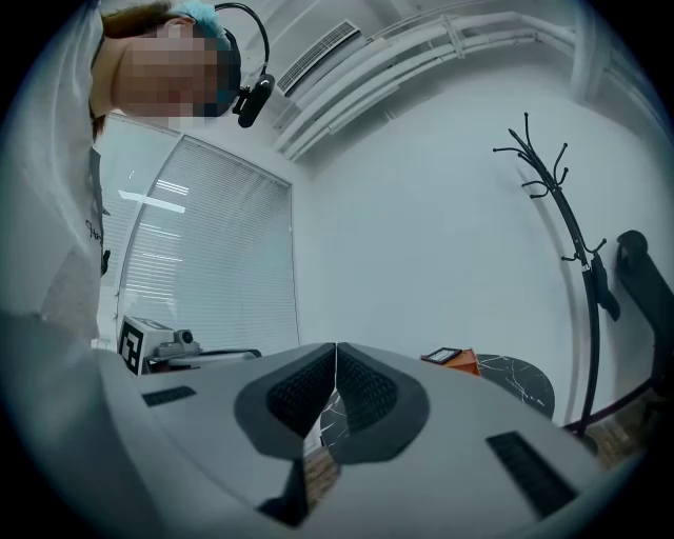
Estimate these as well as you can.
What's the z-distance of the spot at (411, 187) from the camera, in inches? About 38.7 inches.
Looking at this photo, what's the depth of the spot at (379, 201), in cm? About 113.8 centimetres from the camera.
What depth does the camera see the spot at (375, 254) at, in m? It's roughly 1.108 metres from the lens.
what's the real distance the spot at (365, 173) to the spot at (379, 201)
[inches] The distance is about 13.6 inches.
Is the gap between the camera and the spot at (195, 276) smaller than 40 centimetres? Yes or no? No.
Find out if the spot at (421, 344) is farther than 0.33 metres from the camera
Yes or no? Yes.
